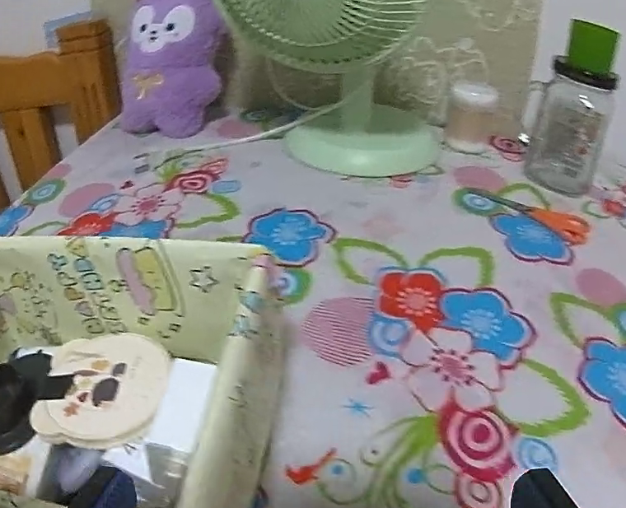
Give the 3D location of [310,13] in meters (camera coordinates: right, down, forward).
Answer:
(-0.003, -0.203, 0.394)

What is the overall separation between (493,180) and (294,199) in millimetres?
214

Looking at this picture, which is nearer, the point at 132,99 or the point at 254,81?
the point at 132,99

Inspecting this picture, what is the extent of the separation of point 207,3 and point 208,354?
45.6cm

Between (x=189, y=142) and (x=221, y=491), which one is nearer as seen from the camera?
(x=221, y=491)

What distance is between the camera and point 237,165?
533mm

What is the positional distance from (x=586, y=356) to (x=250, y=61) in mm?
537

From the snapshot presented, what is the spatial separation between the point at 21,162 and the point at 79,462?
0.726 meters

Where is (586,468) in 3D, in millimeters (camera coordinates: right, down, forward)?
(158, 118, 243)

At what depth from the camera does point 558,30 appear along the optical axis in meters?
0.531

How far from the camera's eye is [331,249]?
407mm

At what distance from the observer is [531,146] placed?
513mm

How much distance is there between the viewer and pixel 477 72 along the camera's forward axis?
59.0 centimetres

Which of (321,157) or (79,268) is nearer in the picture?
(79,268)

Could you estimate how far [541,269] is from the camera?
392 millimetres

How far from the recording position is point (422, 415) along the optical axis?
0.277 m

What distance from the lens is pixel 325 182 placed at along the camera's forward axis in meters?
0.500
